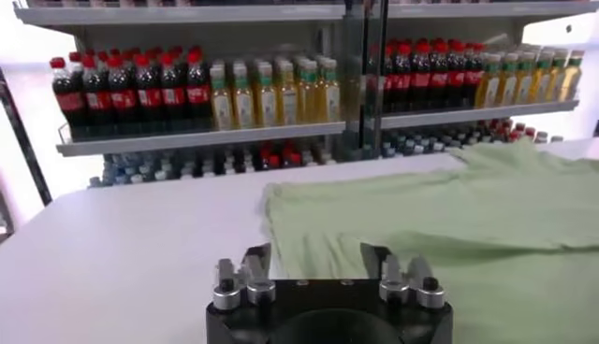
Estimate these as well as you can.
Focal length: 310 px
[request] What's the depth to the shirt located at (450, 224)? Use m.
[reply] 0.361 metres.
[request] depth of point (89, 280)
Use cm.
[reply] 29.1 centimetres.
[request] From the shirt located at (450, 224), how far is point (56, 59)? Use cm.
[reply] 106.7 centimetres.
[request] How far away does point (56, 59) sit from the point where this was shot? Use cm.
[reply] 86.0 centimetres.
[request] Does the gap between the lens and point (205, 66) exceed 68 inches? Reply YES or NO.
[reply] NO.
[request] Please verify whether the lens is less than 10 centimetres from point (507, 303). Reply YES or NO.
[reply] NO.
